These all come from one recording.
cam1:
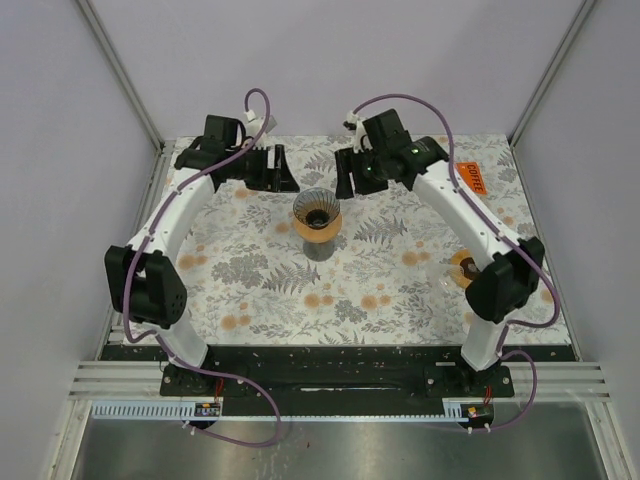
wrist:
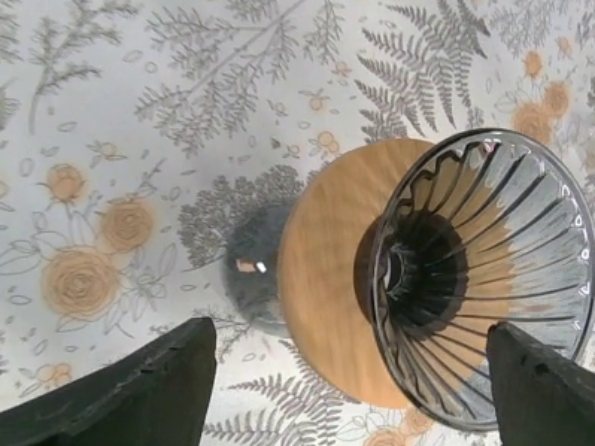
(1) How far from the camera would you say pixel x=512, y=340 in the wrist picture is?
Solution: About 12.3 centimeters
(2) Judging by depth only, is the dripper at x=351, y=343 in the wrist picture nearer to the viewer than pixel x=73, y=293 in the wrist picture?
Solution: Yep
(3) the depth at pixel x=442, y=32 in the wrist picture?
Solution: About 44.4 centimeters
